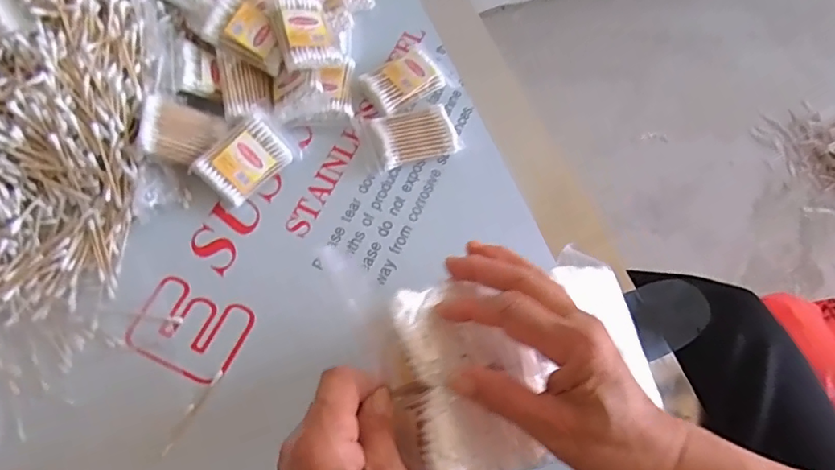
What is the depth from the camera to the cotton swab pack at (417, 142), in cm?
53.9
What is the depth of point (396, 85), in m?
0.556
